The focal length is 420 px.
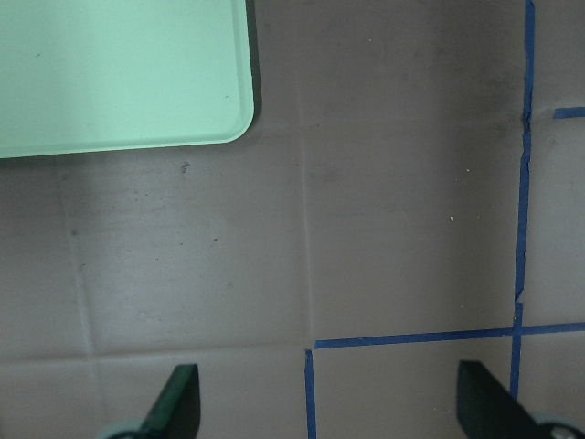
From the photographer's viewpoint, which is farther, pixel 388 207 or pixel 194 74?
pixel 388 207

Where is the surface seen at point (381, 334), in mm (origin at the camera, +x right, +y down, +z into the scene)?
(99, 127, 477)

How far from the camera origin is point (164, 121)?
0.425 m

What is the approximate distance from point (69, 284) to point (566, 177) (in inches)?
21.30

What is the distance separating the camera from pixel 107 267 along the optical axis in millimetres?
455

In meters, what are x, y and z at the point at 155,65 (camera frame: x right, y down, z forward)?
(-0.135, -0.152, 0.415)

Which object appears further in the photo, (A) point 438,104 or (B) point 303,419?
(B) point 303,419

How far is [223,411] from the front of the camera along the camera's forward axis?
1.613 ft

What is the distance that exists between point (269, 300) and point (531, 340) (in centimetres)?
30.2

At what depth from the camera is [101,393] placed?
48.3 cm

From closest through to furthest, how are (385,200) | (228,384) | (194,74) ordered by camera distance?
(194,74) → (385,200) → (228,384)

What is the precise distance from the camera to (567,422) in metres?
0.502

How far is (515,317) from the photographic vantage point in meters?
0.476

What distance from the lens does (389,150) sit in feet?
1.432

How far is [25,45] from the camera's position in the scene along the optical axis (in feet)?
1.330

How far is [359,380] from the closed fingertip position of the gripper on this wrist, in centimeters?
35.7

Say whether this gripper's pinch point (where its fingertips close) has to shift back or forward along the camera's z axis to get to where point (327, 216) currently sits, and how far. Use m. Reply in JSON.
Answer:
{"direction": "forward", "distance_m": 0.288}

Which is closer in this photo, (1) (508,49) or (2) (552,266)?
(1) (508,49)

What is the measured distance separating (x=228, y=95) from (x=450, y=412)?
0.436m

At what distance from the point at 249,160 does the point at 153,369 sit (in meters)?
0.259

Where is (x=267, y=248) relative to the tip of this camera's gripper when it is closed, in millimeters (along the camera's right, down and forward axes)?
(-41, -28, 294)

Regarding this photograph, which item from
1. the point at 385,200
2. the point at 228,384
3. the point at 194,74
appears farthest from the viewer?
the point at 228,384

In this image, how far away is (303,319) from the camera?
1.547 ft

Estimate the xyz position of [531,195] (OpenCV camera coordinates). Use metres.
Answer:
(0.251, -0.027, 0.448)

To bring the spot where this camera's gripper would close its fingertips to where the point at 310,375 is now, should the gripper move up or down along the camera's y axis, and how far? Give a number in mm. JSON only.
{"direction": "down", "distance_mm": 119}

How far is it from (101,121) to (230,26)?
15.9 centimetres

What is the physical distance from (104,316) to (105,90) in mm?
240
